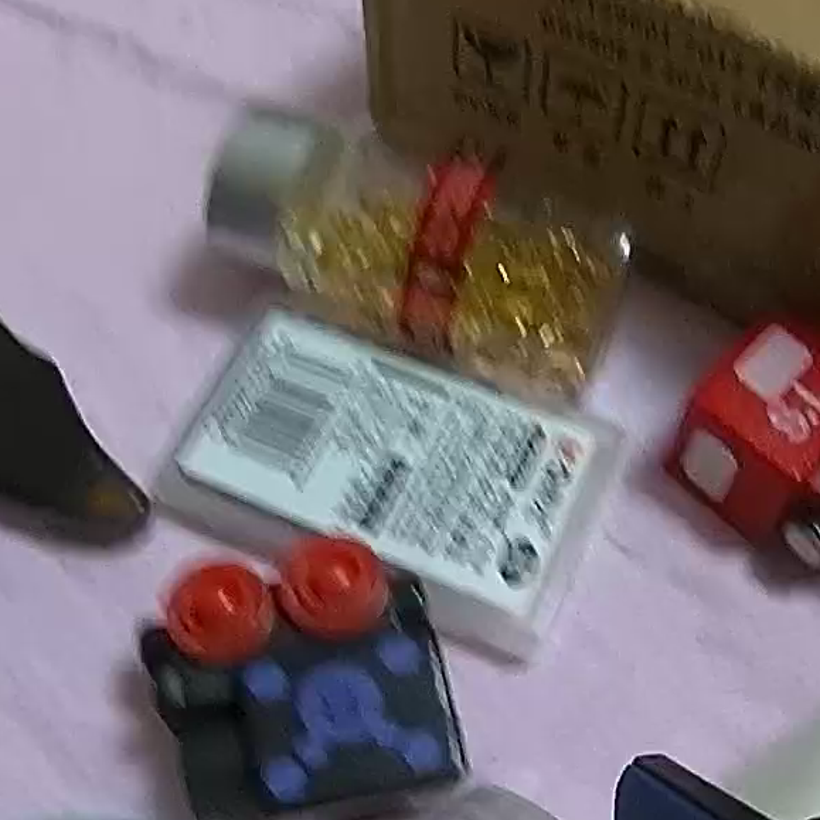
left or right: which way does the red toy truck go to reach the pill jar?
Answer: Left.
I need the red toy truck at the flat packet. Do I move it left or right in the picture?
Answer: Left.
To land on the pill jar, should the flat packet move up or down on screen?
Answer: Up.
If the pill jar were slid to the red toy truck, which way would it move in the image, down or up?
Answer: Down.
